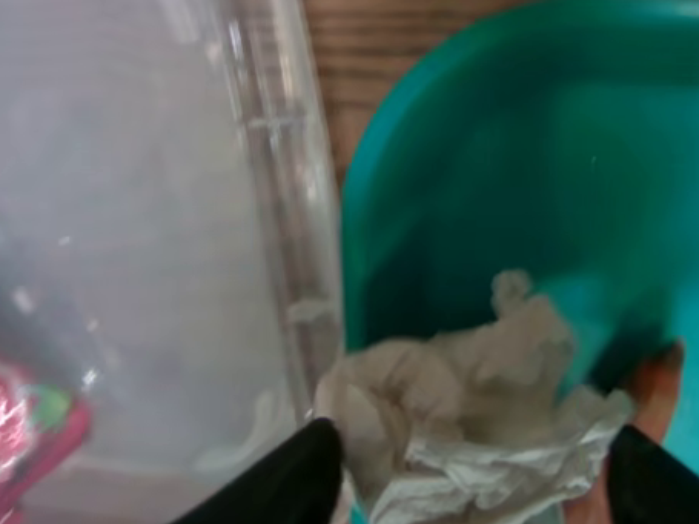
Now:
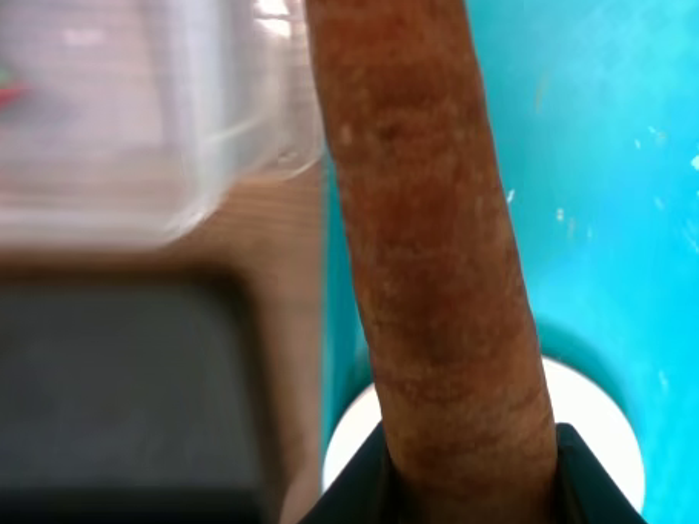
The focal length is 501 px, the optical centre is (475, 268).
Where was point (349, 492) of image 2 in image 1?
on the gripper
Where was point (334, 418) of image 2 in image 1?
out of view
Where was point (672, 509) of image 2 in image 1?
out of view
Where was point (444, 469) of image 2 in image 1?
moved
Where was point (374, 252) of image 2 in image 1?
moved
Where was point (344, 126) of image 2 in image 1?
moved
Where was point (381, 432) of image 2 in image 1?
on the gripper
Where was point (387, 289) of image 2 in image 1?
moved
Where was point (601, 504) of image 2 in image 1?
on the gripper
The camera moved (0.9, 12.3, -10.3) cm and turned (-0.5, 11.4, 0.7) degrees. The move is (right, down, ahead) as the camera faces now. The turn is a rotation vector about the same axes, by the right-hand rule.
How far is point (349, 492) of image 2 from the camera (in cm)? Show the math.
Same point in image 1: it moves with the camera, so can't triangulate
Estimated depth ≈ 6.5 cm
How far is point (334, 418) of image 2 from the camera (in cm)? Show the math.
Same point in image 1: out of view, so can't triangulate
Estimated depth ≈ 29.6 cm
